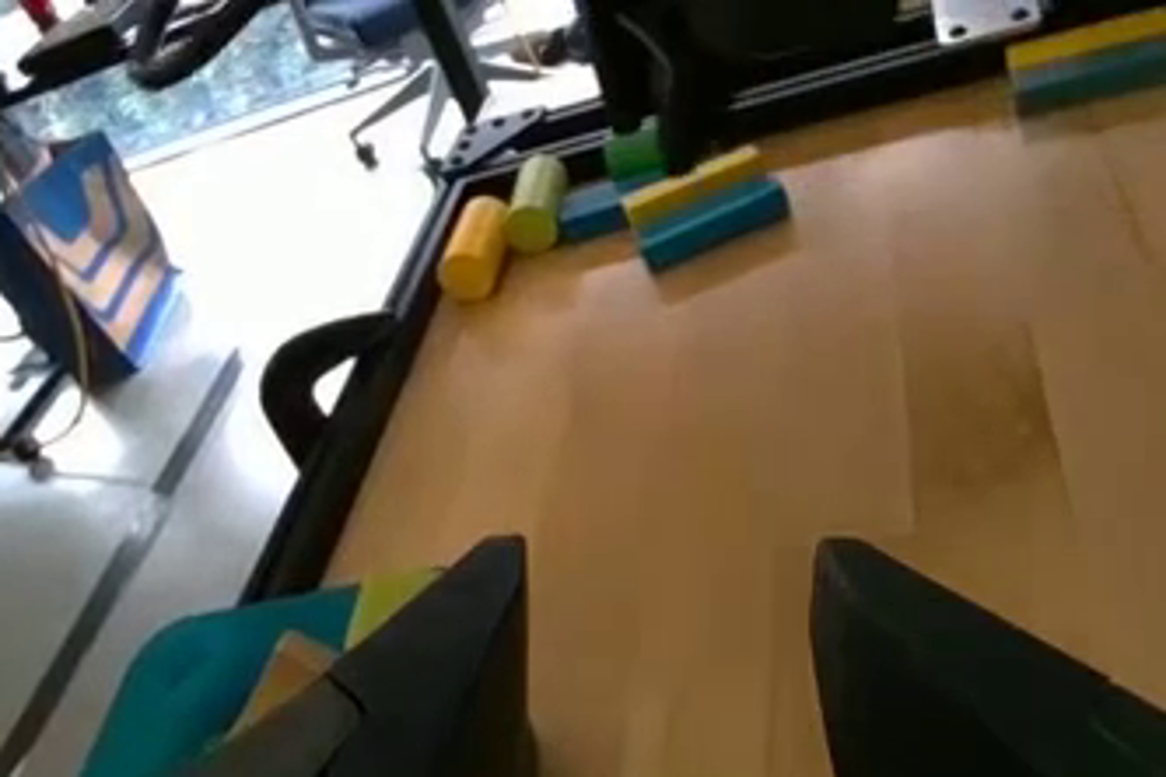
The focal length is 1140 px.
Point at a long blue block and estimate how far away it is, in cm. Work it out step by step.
Location: (744, 211)
Edge pixels: (642, 253), (784, 193)
Apparent size = sqrt((784 - 642)^2 + (253 - 193)^2) = 154 px
Real size: about 7.4 cm
Depth = focal length * real size / apparent size = 1140 * 7.4 / 154 = 54.8 cm
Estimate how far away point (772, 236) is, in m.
0.549
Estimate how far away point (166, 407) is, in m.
2.651
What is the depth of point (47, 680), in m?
1.997
